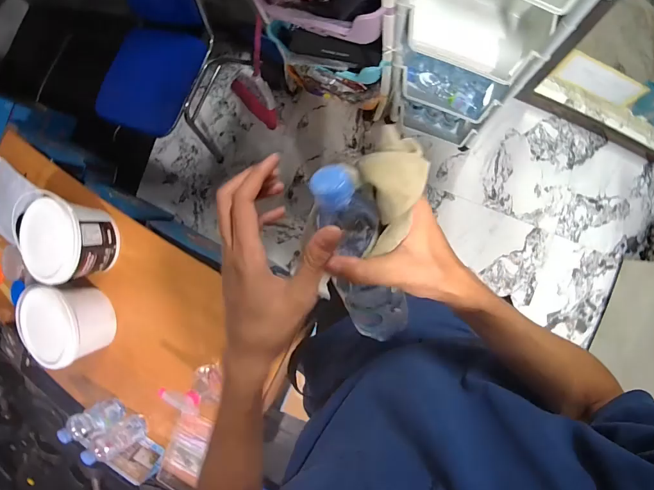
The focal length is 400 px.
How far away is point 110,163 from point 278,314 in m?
2.042

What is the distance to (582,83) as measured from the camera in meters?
1.083

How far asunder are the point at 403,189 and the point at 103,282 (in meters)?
0.951

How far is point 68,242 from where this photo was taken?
736 millimetres

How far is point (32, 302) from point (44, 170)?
18.78 inches

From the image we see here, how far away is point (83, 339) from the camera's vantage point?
787mm

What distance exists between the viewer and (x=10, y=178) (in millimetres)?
1014

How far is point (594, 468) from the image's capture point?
198 millimetres

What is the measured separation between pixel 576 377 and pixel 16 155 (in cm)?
158.0

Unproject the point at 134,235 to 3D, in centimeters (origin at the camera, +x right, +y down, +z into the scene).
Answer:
(-47.3, -1.4, 89.7)

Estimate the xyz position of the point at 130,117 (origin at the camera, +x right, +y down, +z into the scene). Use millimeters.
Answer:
(-766, -471, 1335)

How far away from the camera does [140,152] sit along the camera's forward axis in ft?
6.122

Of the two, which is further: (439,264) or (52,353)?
(52,353)

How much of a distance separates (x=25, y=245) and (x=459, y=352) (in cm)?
93.6

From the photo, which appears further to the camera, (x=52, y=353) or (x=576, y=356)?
(x=52, y=353)

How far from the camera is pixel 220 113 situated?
177.8 cm

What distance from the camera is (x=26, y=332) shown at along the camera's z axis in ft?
2.587

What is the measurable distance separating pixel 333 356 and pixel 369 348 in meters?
0.063

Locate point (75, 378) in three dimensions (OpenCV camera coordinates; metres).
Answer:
(-0.773, 0.433, 0.993)

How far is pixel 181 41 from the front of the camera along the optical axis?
1317mm
